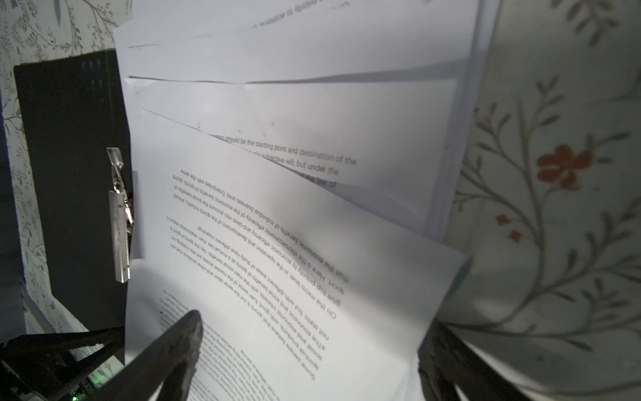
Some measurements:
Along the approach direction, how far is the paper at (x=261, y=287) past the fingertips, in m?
0.039 metres
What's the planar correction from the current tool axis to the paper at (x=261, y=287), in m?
left: 0.028 metres, down: 0.023 metres
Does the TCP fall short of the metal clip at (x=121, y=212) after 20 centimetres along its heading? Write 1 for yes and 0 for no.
0
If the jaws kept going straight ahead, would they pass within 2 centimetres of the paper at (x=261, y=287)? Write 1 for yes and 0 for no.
0
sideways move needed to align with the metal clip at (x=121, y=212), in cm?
left: 15.5 centimetres
